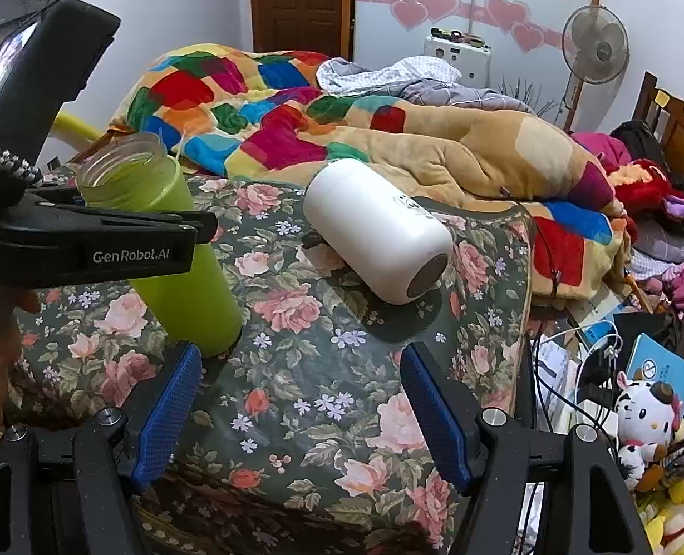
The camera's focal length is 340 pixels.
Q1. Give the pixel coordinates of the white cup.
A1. [378, 231]

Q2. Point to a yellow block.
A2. I don't see any yellow block in this image.

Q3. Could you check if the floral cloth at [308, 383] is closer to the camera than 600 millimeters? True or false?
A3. True

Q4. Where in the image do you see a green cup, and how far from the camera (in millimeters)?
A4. [191, 283], 204 millimeters

